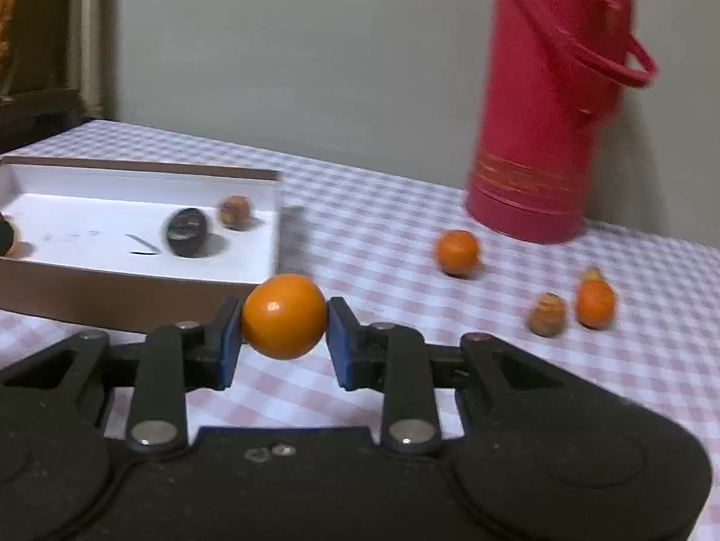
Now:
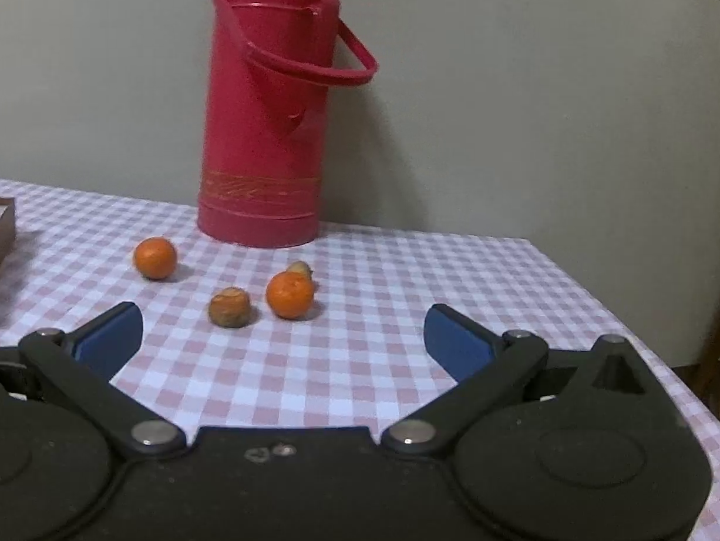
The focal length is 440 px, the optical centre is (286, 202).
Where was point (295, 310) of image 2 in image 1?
[600, 320]
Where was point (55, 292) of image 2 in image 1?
[355, 288]
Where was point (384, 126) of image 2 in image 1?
[638, 123]
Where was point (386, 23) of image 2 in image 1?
[642, 16]
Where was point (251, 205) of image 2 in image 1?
[534, 198]
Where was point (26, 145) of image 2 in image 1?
[254, 108]
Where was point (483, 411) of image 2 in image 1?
on the gripper
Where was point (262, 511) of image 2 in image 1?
on the gripper
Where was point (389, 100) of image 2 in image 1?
[643, 97]
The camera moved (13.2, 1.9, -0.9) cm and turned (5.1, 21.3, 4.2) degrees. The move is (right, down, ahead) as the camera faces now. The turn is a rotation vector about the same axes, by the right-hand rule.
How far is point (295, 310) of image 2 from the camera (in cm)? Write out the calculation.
Match in image 1: (600, 320)
Lens distortion: too large to triangulate
Depth ≈ 33.8 cm
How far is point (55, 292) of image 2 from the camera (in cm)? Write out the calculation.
Match in image 1: (355, 288)
Lens distortion: too large to triangulate
Depth ≈ 33.4 cm
